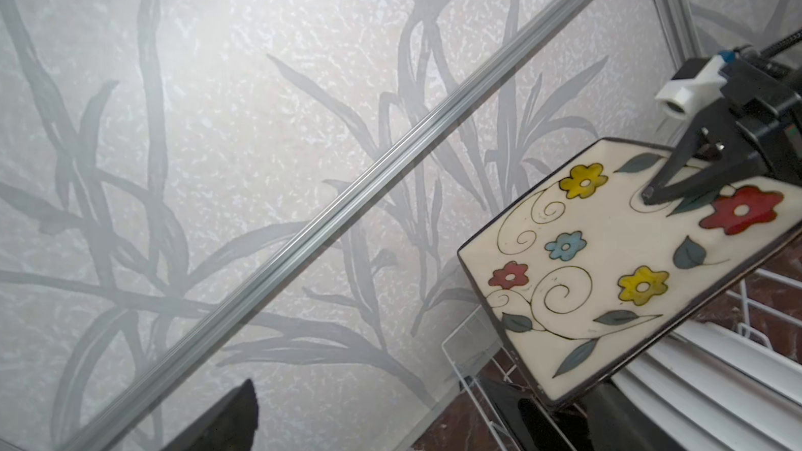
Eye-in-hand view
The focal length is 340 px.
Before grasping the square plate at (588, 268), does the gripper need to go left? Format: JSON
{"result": false}

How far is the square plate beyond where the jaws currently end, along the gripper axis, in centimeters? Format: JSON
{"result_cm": 16.9}

